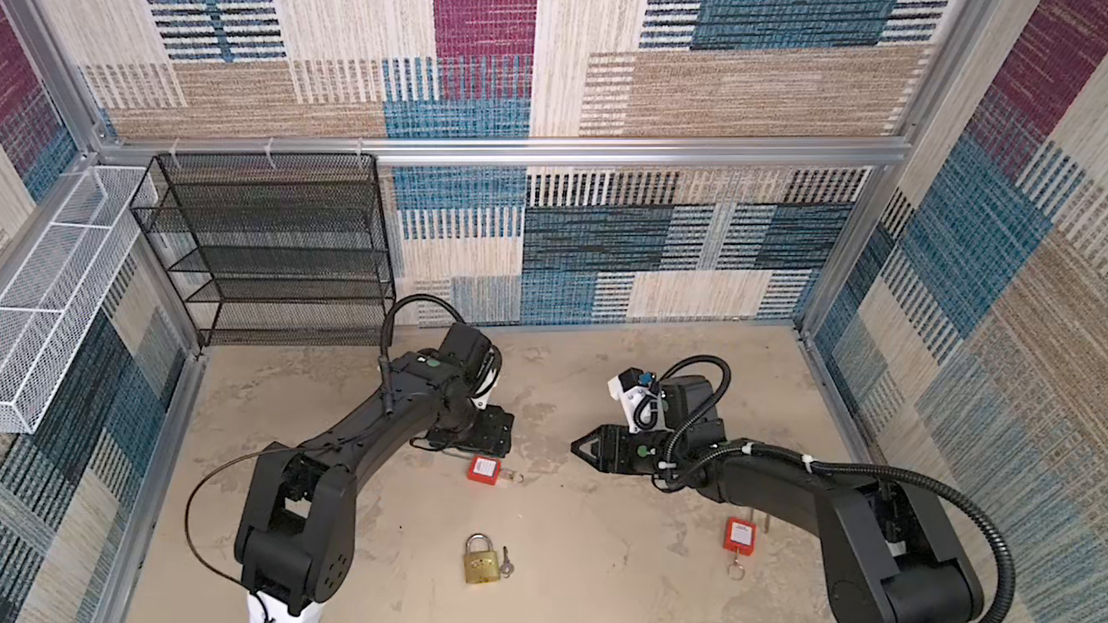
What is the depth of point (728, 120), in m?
0.976
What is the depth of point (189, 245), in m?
1.096
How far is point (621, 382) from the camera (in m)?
0.909
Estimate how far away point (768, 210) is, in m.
1.100
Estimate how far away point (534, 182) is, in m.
1.050
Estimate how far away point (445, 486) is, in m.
1.016
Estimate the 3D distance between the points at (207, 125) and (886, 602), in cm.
101.0
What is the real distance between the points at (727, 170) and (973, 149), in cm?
32.0
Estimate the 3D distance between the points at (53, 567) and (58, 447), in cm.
15.7
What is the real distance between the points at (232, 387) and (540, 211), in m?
0.626
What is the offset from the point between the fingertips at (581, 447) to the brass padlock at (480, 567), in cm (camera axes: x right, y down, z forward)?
-15.1, 16.7, -4.9
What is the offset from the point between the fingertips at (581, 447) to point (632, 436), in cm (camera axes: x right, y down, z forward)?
5.5, -2.2, -8.9
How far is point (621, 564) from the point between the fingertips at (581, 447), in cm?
17.9
